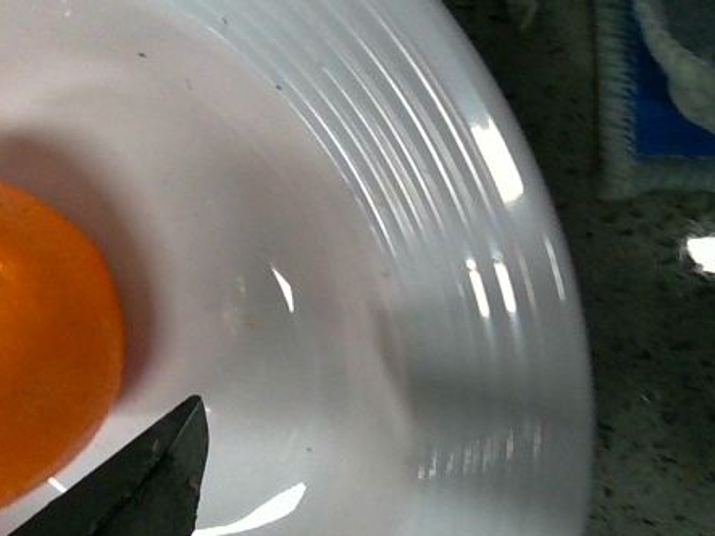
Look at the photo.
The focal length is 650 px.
**If each half of the frame held a separate inventory, which half's inventory, left or right, would contain the orange at 5,318?**
left

**Measured horizontally, which side edge of the photo is a longer distance from the orange at 5,318: right or left?**
right

